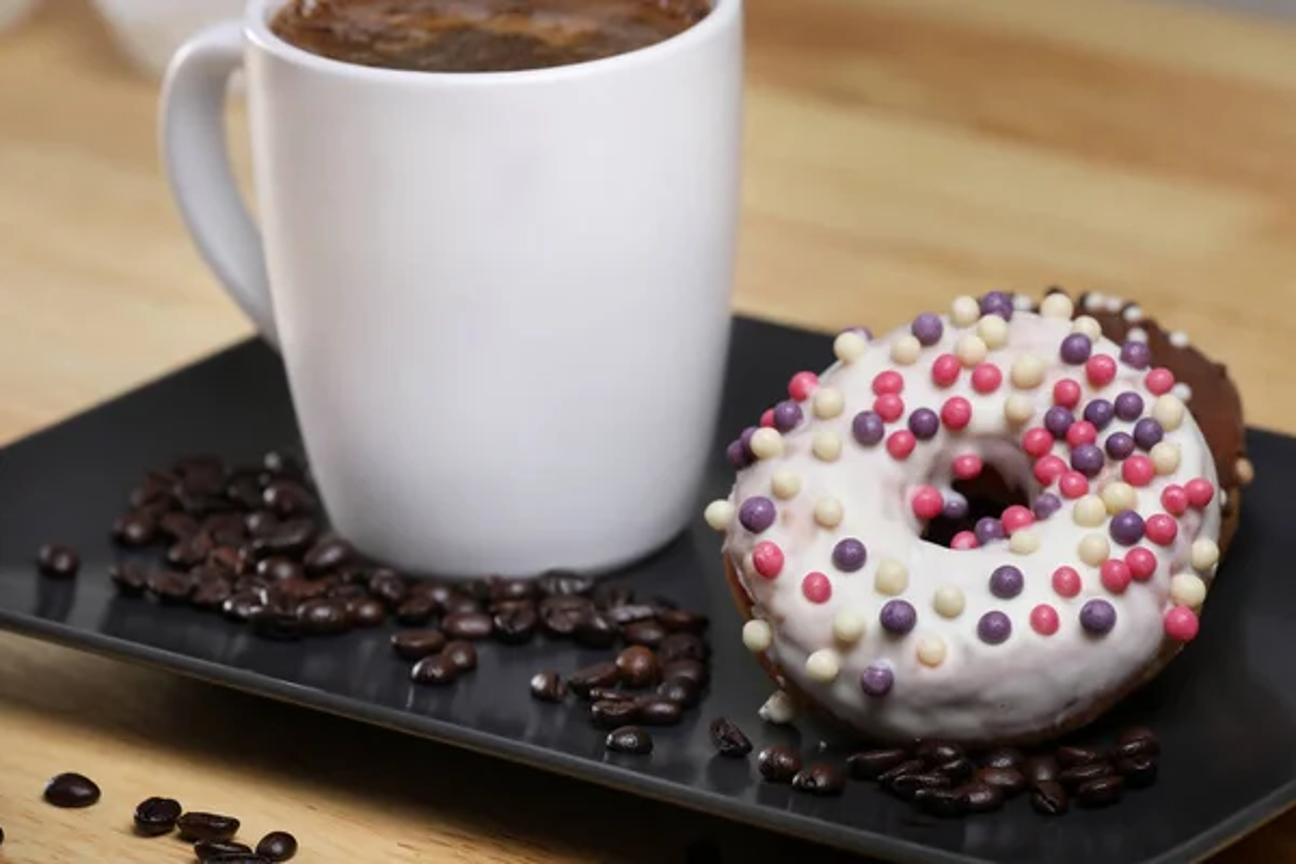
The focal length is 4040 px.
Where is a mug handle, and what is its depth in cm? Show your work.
Position in the image: (212, 169)
Endpoints: (191, 39), (273, 342)
Apparent span = sqrt((273 - 191)**2 + (342 - 39)**2) = 314 px
Physical span ~ 5.5 cm
Distance = focal length * physical span / apparent span = 4040 * 5.5 / 314 = 70.8 cm
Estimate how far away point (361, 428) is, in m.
0.675
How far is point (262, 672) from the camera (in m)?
0.637
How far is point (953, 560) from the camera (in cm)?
61.4
